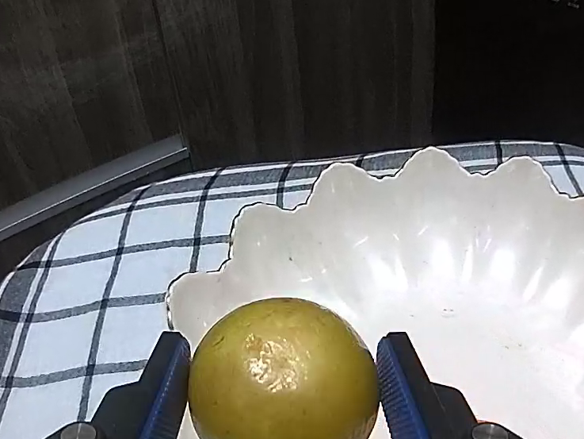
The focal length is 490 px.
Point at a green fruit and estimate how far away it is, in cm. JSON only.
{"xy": [281, 390], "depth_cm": 9.7}
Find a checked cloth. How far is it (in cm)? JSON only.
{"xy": [74, 322], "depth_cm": 30.7}
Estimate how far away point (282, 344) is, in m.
0.102
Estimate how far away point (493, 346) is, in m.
0.255
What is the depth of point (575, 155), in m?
0.387
